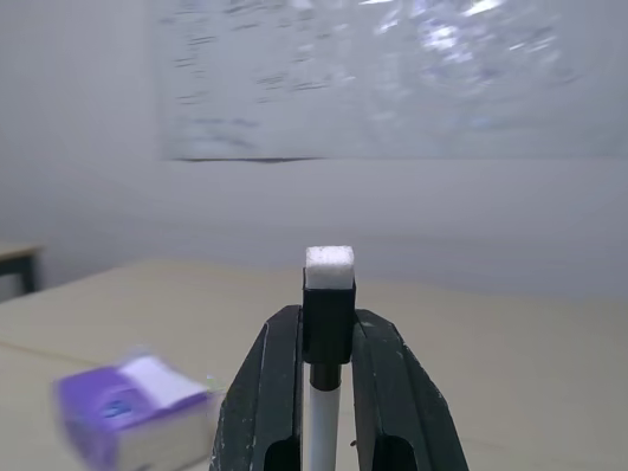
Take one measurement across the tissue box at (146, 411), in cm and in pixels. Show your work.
True size ≈ 11.7 cm
Edges: (75, 448), (200, 385)
Size in the image = √((200 − 75)² + (448 − 385)²) = 140 px
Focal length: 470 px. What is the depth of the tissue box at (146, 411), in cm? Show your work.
Depth = focal length × true size / size in the image = 470 × 11.7 / 140 = 39.3 cm
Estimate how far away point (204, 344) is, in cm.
67.4
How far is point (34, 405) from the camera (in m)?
0.50
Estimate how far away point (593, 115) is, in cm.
97.1
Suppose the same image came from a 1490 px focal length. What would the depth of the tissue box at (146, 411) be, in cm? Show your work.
Depth = focal length × true size / size in the image = 1490 × 11.7 / 140 = 124.5 cm
